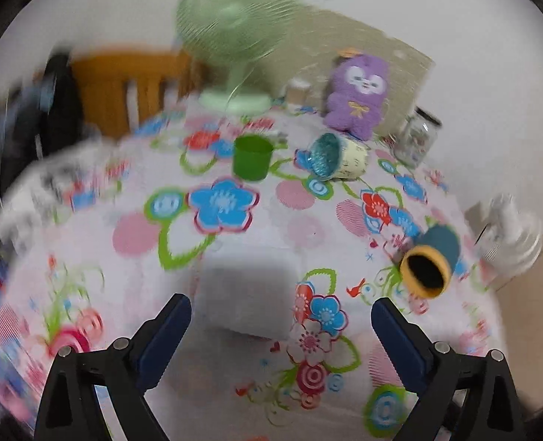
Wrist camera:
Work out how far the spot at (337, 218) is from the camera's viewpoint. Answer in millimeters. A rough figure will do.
287
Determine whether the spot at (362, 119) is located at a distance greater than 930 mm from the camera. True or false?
False.
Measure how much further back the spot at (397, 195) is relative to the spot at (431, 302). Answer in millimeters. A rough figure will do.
140
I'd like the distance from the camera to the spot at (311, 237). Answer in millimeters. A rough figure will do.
256
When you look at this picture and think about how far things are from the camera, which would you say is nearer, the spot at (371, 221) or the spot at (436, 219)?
spot at (371, 221)
